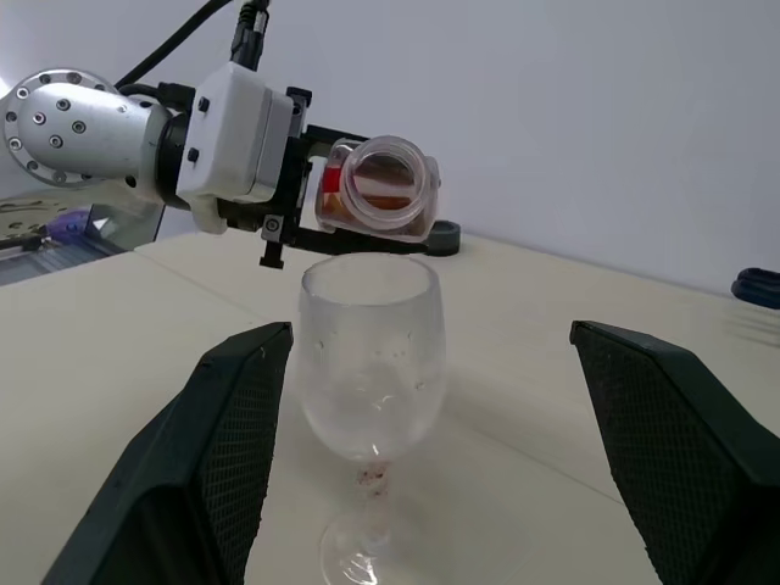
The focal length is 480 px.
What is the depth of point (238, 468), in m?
0.070
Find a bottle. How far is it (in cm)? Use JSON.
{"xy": [380, 183], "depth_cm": 19.7}
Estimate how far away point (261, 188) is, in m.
0.205
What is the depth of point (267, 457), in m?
0.084
